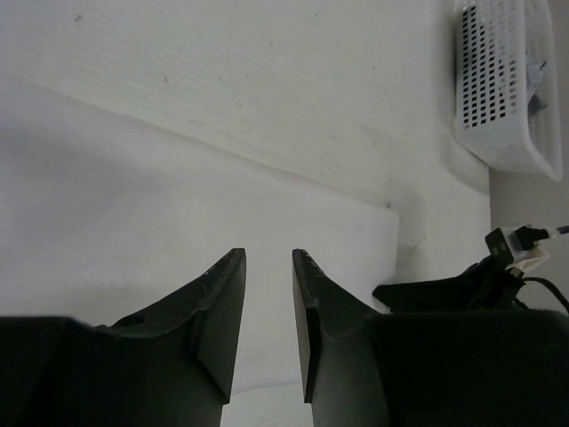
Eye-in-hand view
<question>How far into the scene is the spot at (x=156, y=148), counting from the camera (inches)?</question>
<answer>8.5in</answer>
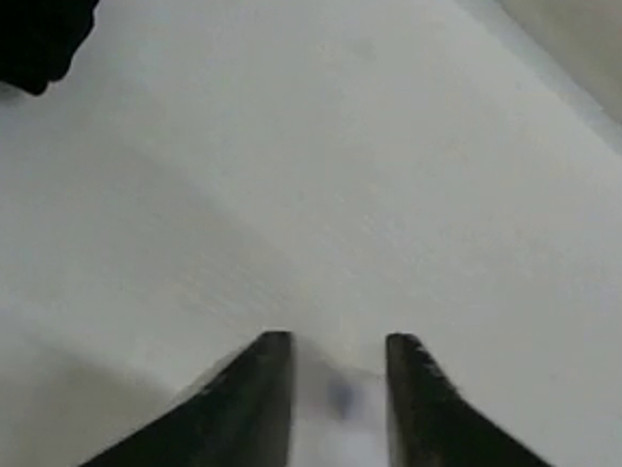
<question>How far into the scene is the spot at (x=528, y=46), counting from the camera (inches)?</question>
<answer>15.2in</answer>
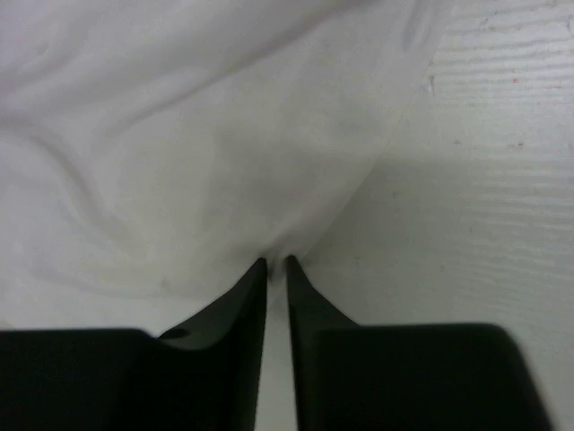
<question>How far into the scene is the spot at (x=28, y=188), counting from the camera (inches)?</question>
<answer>8.1in</answer>
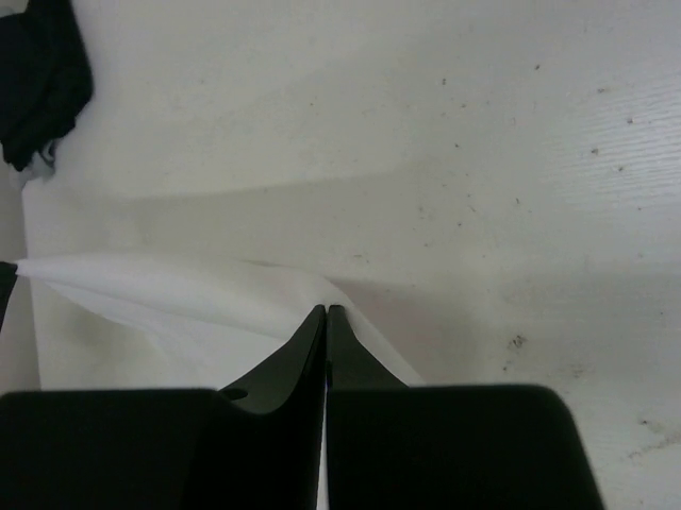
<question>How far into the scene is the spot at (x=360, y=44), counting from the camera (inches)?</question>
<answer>11.1in</answer>
